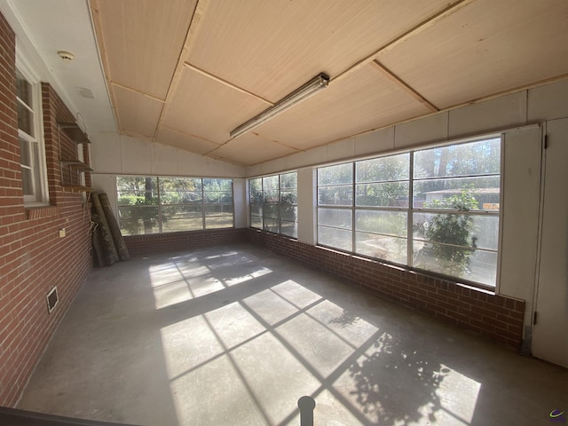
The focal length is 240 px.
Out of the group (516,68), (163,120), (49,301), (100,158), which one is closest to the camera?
(516,68)

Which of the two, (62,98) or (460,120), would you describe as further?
(62,98)

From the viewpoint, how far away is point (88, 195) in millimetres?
5605

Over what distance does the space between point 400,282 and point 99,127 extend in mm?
6909

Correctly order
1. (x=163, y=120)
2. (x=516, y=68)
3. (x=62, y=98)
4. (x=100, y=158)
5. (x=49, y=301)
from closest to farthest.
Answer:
(x=516, y=68) < (x=49, y=301) < (x=62, y=98) < (x=163, y=120) < (x=100, y=158)

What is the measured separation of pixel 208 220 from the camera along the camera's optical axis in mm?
7469

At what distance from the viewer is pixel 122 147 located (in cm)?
615

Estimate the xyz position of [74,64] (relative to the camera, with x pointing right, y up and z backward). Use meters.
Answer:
(-2.45, 1.74, -2.87)

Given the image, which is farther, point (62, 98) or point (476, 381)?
point (62, 98)

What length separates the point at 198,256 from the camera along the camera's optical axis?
20.9 ft

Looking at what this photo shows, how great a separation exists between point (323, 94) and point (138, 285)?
14.2 ft

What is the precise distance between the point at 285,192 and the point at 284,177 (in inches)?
14.3

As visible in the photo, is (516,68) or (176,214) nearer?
(516,68)

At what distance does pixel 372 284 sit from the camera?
12.9 feet

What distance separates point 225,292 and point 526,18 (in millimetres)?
4349

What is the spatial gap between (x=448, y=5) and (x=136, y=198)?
696 centimetres

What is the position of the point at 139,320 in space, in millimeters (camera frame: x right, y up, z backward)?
(-1850, -1383, -3137)

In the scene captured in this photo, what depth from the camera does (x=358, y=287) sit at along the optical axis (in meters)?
4.14

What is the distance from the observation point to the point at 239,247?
7.34 m

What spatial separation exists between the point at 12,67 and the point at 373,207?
4394 mm

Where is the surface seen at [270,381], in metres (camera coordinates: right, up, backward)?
(-0.12, -1.46, -2.12)

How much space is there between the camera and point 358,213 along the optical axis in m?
4.23

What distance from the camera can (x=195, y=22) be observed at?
6.63ft
